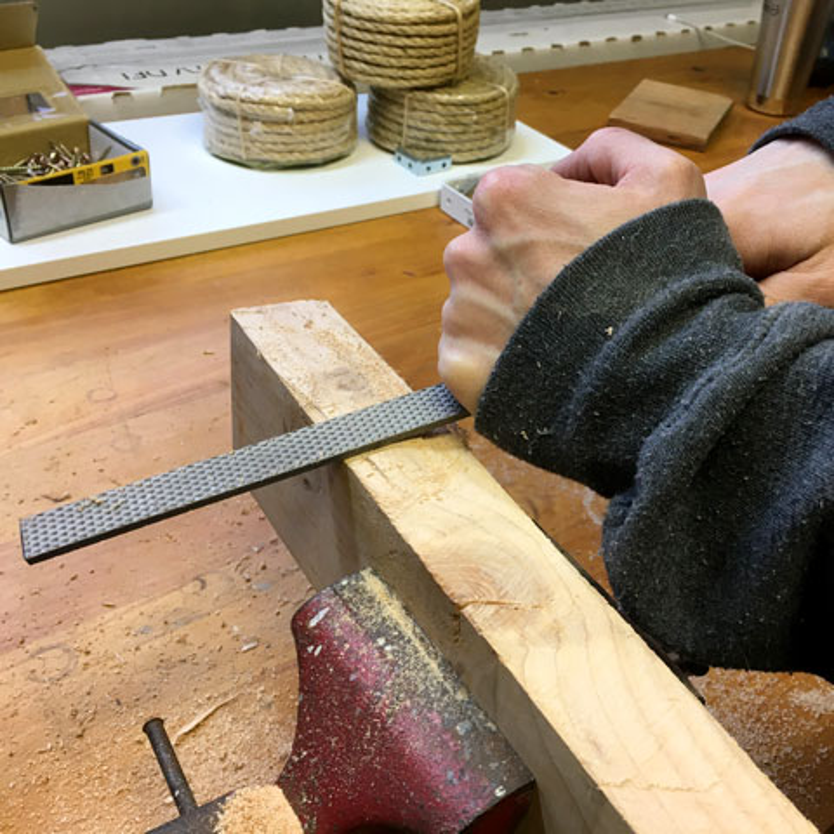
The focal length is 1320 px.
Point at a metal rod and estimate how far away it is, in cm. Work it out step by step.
Pixel: (169, 765)
Edge pixels: (150, 720), (190, 812)
Apparent size = sqrt((190 - 150)^2 + (812 - 720)^2) = 100 px
Actual size ≈ 4.3 cm
Distance = focal length * actual size / apparent size = 1320 * 4.3 / 100 = 56.8 cm
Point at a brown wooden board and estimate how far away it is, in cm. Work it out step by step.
Pixel: (671, 113)
Edge pixels: (614, 110), (723, 117)
Apparent size = sqrt((723 - 614)^2 + (117 - 110)^2) = 109 px
Actual size ≈ 10.9 cm
Distance = focal length * actual size / apparent size = 1320 * 10.9 / 109 = 132.0 cm
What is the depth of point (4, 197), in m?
0.93
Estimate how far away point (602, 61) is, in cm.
153.1
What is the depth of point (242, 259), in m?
1.00
